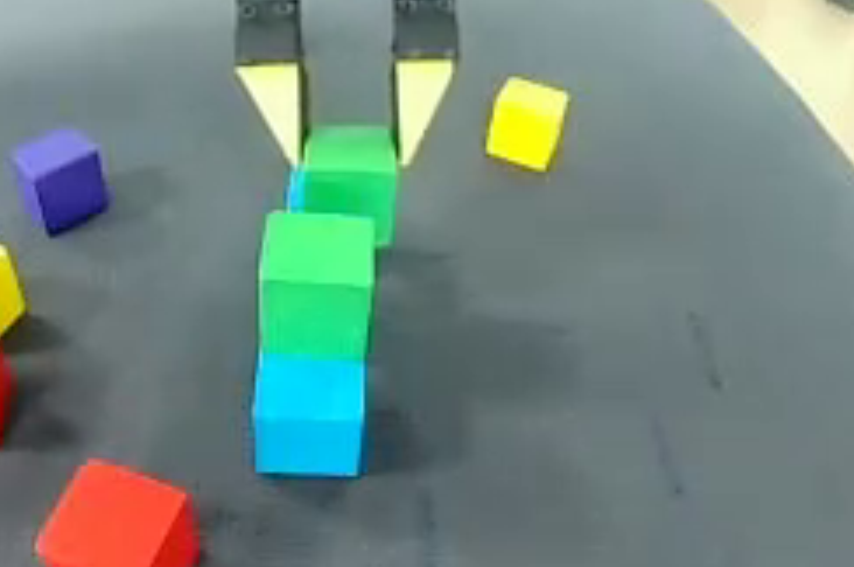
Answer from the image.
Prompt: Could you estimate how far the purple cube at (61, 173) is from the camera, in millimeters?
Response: 268mm

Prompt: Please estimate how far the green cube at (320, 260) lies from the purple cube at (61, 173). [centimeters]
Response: 14.4cm

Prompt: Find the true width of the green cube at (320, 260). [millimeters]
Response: 30mm

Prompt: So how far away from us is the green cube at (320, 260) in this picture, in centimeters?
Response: 19.2cm

